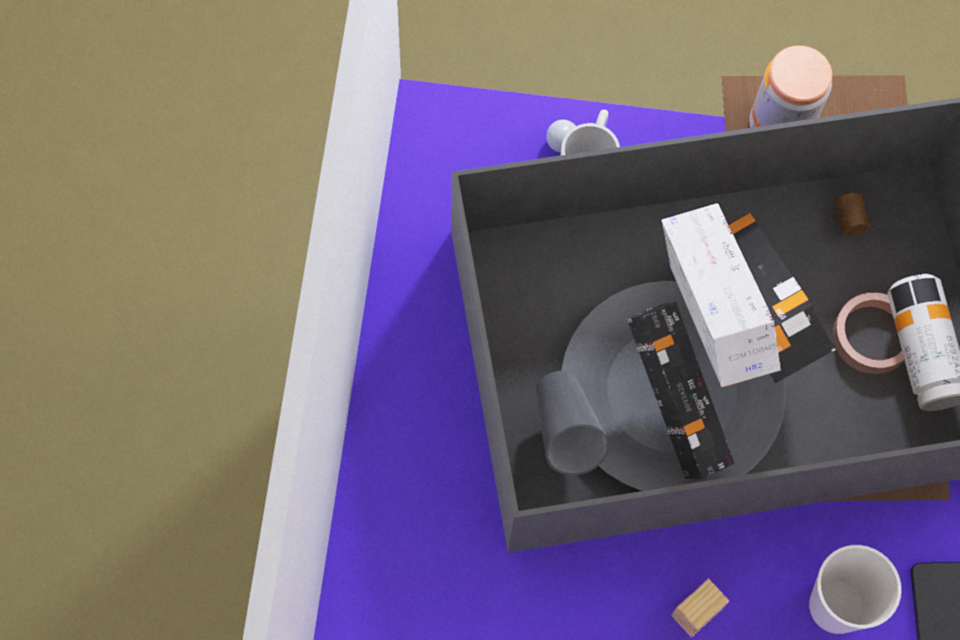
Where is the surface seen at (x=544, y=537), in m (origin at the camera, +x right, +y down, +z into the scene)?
(0.071, 0.240, 1.917)

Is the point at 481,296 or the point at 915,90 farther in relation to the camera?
the point at 915,90

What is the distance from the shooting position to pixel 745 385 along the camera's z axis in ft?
6.642

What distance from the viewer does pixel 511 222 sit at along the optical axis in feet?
6.847

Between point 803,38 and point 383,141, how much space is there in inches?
52.20

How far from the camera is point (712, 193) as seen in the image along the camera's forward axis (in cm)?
210.8

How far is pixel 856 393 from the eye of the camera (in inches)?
79.97

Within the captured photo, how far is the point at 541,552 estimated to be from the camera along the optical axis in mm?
1962

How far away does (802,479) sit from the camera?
73.33 inches

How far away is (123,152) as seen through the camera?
119.43 inches

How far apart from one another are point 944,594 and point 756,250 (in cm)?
44.0

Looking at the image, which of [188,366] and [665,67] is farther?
[665,67]

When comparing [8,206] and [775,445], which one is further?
[8,206]

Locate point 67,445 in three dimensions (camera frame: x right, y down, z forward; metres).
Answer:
(-0.678, 0.206, 2.850)

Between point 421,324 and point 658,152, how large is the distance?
34.5cm

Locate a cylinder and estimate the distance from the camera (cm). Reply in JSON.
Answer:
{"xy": [852, 214], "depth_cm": 207.4}

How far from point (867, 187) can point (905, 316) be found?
0.684 feet

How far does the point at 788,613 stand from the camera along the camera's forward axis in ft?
6.378

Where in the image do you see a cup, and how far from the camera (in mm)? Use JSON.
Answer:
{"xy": [569, 425], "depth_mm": 1877}
